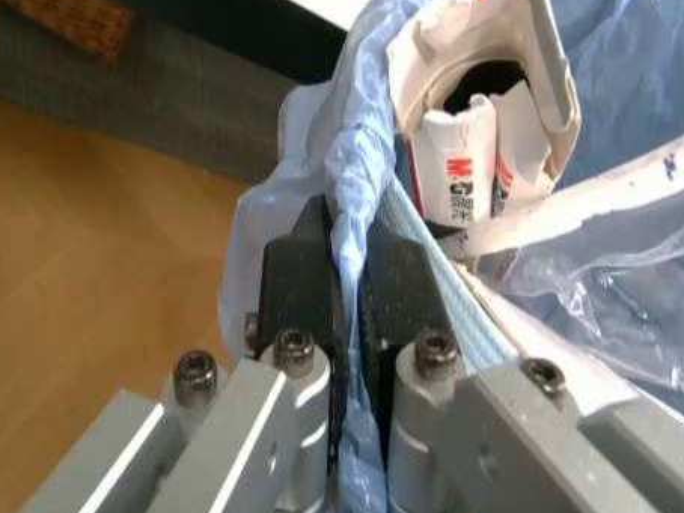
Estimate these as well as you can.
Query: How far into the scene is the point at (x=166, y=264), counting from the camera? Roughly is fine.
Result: approx. 1.02 m
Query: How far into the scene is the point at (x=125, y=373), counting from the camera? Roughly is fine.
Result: approx. 0.88 m
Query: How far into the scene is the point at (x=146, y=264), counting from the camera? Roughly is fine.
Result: approx. 1.00 m
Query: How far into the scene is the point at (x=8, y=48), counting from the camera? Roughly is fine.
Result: approx. 0.88 m
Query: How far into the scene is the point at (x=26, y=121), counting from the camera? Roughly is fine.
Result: approx. 0.94 m
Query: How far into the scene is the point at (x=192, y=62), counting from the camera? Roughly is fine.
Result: approx. 1.15 m
